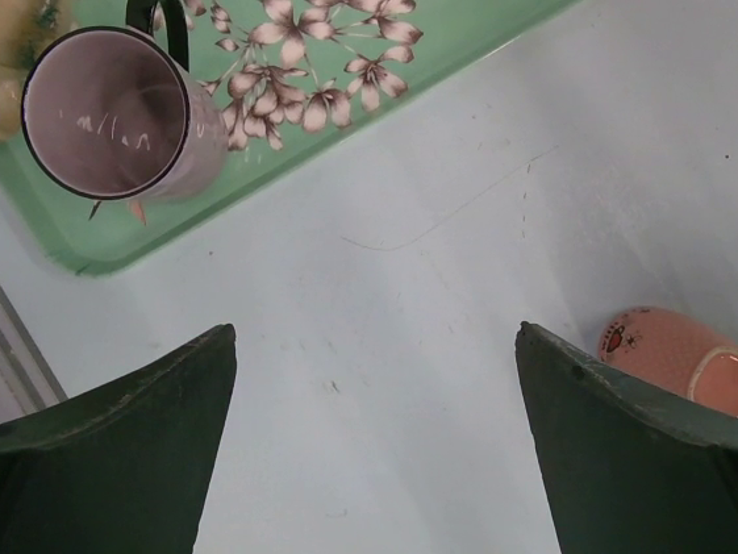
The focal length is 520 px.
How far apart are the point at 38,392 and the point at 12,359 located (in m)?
0.03

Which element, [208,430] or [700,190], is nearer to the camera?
[208,430]

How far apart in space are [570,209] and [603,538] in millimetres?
298

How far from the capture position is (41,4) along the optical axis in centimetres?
29.7

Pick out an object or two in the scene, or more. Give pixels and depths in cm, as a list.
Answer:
- pink mug (680,357): 28.7 cm
- floral tray (483,8): 34.6 cm
- upright lilac mug (121,113): 34.6 cm

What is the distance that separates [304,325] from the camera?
36.6cm

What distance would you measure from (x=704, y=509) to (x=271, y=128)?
0.34 meters

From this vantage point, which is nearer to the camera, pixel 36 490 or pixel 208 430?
pixel 36 490

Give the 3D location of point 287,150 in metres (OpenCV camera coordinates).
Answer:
(-0.056, -0.087, 0.355)

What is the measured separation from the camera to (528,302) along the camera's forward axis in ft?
1.19

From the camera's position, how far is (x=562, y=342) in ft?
0.41

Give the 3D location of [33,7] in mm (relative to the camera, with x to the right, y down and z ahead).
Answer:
(-190, -153, 293)

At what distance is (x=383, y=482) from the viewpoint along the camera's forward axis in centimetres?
37.2

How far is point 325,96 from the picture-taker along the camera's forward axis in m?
0.35

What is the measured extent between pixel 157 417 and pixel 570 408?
0.08m

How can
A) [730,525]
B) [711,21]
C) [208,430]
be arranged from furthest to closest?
[711,21] > [208,430] > [730,525]

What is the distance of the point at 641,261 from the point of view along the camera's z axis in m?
0.36

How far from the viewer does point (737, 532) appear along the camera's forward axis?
5.9 cm
